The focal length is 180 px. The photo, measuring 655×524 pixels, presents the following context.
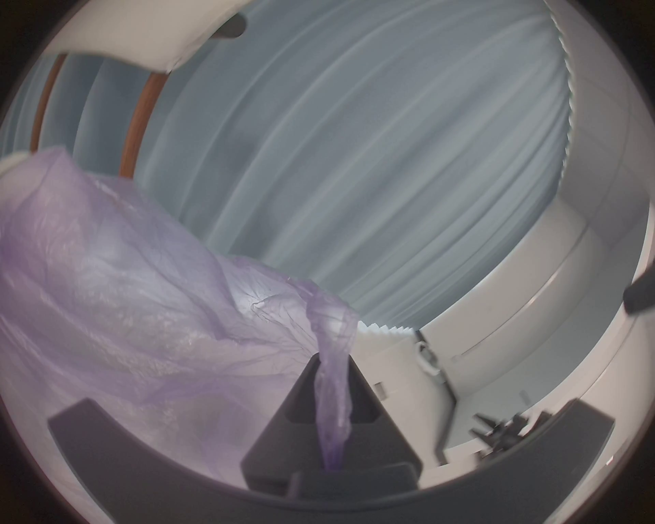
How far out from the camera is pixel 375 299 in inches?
41.25

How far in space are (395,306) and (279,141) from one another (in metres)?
1.23

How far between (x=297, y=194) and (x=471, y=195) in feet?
2.57

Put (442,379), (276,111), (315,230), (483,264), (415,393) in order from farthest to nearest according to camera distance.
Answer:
(442,379) → (483,264) → (415,393) → (315,230) → (276,111)

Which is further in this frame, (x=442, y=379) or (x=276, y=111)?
(x=442, y=379)

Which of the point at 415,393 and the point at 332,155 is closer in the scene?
the point at 332,155

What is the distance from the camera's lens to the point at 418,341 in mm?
1983

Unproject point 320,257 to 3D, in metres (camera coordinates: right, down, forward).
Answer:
(-0.023, -0.020, 0.634)

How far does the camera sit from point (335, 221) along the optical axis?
1.922ft

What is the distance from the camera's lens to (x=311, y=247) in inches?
25.05

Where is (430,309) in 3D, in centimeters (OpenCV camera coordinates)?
(106.2, 47.8, 162.3)

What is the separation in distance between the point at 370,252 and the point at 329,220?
10.08 inches

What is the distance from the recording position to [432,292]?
4.211ft

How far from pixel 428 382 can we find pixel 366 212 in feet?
6.08

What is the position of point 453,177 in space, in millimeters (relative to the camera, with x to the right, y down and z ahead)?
(505, -341, 568)

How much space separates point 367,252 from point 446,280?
91.4 centimetres

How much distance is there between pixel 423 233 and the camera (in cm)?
74.8

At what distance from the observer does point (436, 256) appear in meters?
0.91

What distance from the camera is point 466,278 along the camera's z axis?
54.48 inches

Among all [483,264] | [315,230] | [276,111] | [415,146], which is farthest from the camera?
[483,264]

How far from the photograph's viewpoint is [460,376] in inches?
62.12

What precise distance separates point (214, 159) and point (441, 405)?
234.9 centimetres

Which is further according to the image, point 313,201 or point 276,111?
point 313,201
